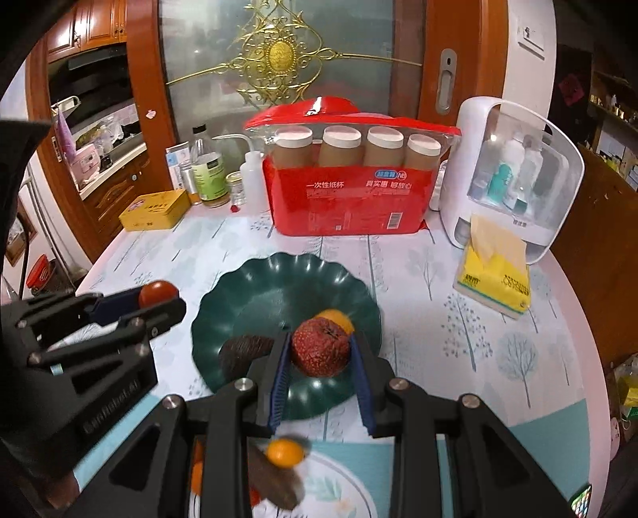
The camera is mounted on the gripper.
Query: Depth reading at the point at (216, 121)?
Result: About 47.8 centimetres from the camera.
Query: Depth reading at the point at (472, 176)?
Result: About 30.8 centimetres from the camera.
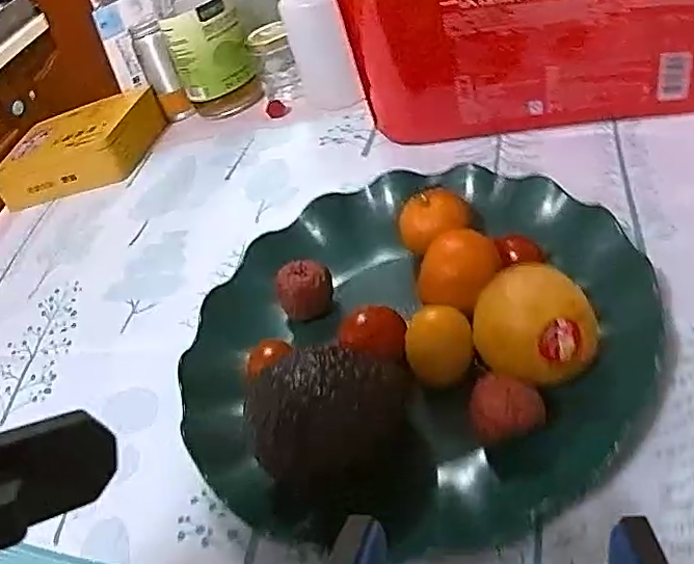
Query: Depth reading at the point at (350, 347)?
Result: About 26.7 centimetres from the camera.
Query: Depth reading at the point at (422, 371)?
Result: About 28.0 centimetres from the camera.
